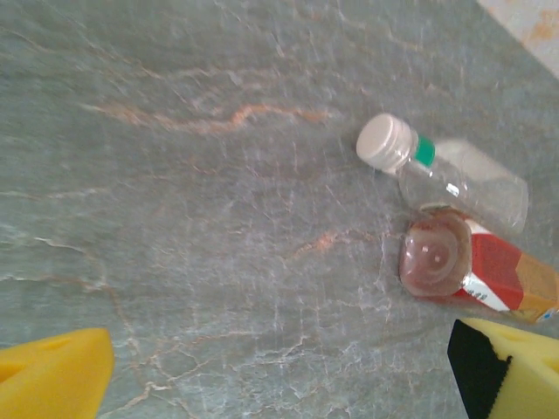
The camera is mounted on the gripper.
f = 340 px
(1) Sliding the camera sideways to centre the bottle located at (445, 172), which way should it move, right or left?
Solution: Right
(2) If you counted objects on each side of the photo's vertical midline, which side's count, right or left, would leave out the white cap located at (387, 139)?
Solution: Left
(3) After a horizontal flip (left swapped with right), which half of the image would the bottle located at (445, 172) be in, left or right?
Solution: Left
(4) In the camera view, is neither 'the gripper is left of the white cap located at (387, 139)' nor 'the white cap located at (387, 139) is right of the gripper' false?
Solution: Yes
